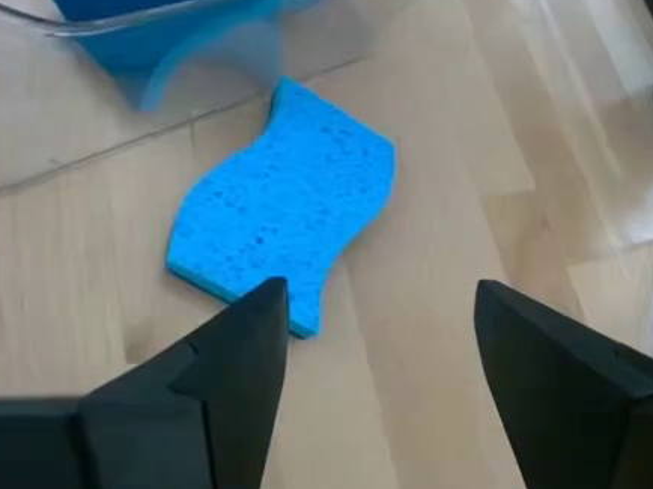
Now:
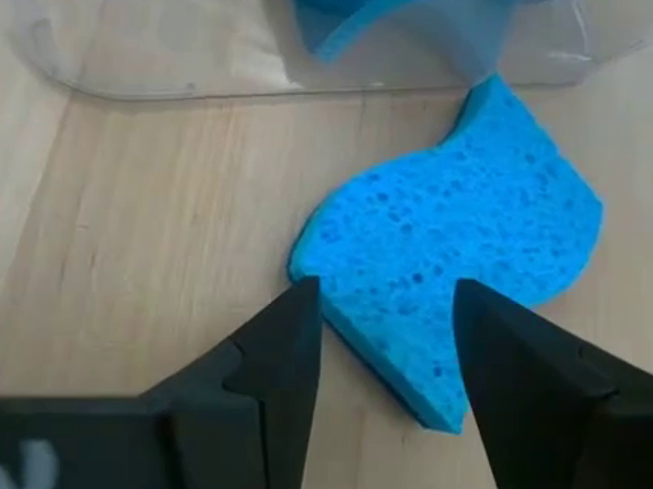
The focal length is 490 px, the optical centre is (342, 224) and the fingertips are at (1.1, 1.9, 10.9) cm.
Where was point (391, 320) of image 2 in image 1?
[247, 274]
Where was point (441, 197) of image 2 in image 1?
[263, 180]
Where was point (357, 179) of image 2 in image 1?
[196, 188]
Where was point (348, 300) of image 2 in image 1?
[212, 271]
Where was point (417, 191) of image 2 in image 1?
[243, 182]
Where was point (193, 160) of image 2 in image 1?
[72, 213]
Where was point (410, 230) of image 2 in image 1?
[245, 210]
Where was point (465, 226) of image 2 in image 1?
[287, 193]
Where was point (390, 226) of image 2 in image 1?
[229, 212]
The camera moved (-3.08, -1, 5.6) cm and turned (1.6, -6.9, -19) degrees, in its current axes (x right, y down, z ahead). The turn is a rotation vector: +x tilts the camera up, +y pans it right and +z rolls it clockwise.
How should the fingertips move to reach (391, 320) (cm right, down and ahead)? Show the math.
Match in image 1: (247, 274)
Lens distortion: small
Without the rotation = (247, 274) rotated by (-1.6, 6.9, 19) degrees = (293, 263)
Shift in x = 293 - 391 = -98 px
Pixels from centre = 293 - 342 = -49 px
Depth = (focal length * move right - pixels from centre * move ahead) / shift = (490 * (-3.08) - (-49) * 5.6) / (-98) = (-1509.2 - (-274.4)) / (-98) = -1234.8 / (-98) = 12.6 cm
Right of the camera = (x - centre x) * depth / focal length = (391 - 342) * 12.6 / 490 = 1.3 cm
Down from the camera = (y - centre y) * depth / focal length = (320 - 224) * 12.6 / 490 = 2.5 cm
From the fingertips = (right, down, depth) - fingertips = (1.3, 2.5, 12.6) - (1.1, 1.9, 10.9) = (0.2, 0.6, 1.7) cm
Is that point where the fingertips would close? maybe
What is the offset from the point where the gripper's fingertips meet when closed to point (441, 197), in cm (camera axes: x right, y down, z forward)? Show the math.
Match in image 1: (263, 180)
Lens distortion: small
Without the rotation = (263, 180) rotated by (-1.6, 6.9, 19) degrees = (338, 181)
Shift in x = 338 - 441 = -103 px
Pixels from centre = 338 - 342 = -4 px
Depth = (focal length * move right - pixels from centre * move ahead) / shift = (490 * (-3.08) - (-4) * 5.6) / (-103) = (-1509.2 - (-22.4)) / (-103) = -1486.8 / (-103) = 14.4 cm
Right of the camera = (x - centre x) * depth / focal length = (441 - 342) * 14.4 / 490 = 2.9 cm
Down from the camera = (y - centre y) * depth / focal length = (197 - 224) * 14.4 / 490 = -0.8 cm
From the fingertips = (right, down, depth) - fingertips = (2.9, -0.8, 14.4) - (1.1, 1.9, 10.9) = (1.8, -2.7, 3.5) cm
Is that point where the fingertips would close? no
